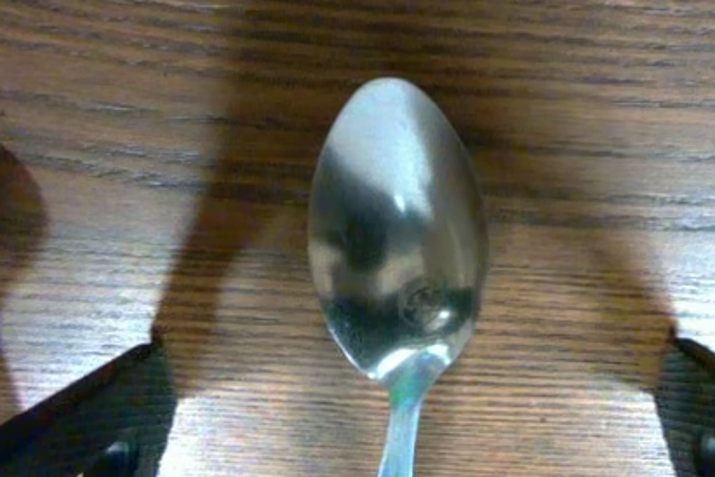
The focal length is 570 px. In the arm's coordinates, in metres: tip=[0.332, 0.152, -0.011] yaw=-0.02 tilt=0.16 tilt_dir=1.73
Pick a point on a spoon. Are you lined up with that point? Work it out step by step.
Spoon: at (395, 258)
Where the gripper would land: (414, 371)
Gap right in the picture ≈ -0.002 m
Gap up in the picture ≈ 0.026 m
Picture right, in the arm's axes = (cos(yaw), sin(yaw)) = (cos(-0.02), sin(-0.02)) = (1.000, -0.020)
Picture up, in the arm's axes = (-sin(yaw), cos(yaw)) = (0.020, 1.000)
Move = gap right * picture right + gap up * picture up = -0.002 * (1.000, -0.020) + 0.026 * (0.020, 1.000) = (-0.001, 0.026) m
New position = tip + move = (0.332, 0.152) + (-0.001, 0.026) = (0.331, 0.178) m
Length of the move = sqrt((-0.001)^2 + 0.026^2) = 0.026 m
Lined up (within 0.02 m)? 0.026 >= 0.02, so no
